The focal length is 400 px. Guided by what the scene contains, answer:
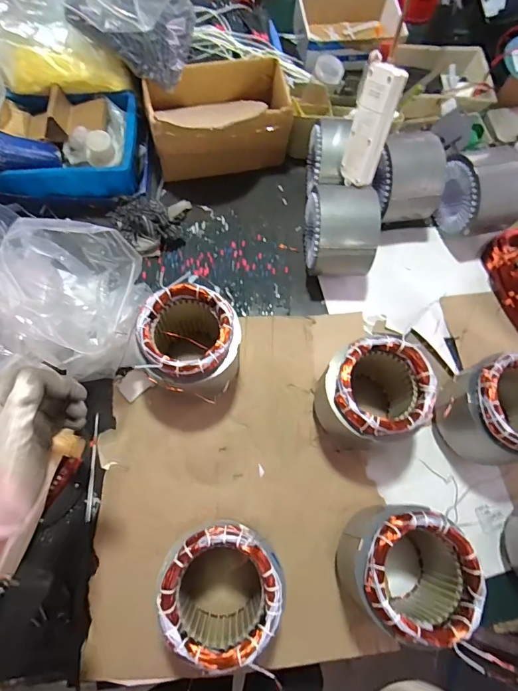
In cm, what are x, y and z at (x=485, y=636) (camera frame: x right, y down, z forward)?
(60.5, 77.7, 106.8)

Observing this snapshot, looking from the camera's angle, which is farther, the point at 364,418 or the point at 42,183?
the point at 42,183

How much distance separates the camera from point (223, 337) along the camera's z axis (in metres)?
0.572

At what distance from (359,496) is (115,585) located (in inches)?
15.83

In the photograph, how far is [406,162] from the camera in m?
0.722

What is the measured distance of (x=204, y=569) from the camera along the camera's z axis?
0.612 m

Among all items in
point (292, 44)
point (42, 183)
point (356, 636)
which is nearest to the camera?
point (356, 636)

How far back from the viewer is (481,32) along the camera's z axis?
1.073m

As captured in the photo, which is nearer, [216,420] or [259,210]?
[216,420]

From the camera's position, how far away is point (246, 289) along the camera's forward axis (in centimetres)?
78.8

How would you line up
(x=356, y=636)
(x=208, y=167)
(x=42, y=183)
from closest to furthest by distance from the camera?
(x=356, y=636) < (x=42, y=183) < (x=208, y=167)

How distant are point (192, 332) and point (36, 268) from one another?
0.273 m

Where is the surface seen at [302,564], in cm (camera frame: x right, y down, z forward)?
(6.8, 34.2, 62.4)

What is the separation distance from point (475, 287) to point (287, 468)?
527 mm

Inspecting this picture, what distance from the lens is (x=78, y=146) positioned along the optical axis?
2.577 feet

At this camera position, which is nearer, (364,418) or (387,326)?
(364,418)

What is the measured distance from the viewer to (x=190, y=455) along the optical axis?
665 millimetres

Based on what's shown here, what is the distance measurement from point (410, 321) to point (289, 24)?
2.871 ft

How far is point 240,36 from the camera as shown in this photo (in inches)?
35.02

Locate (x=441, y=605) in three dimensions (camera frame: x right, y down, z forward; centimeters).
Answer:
(23.4, 33.3, 51.1)

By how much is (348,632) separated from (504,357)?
1.538 ft

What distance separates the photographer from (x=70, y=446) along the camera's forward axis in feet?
1.841

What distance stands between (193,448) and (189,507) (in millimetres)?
92
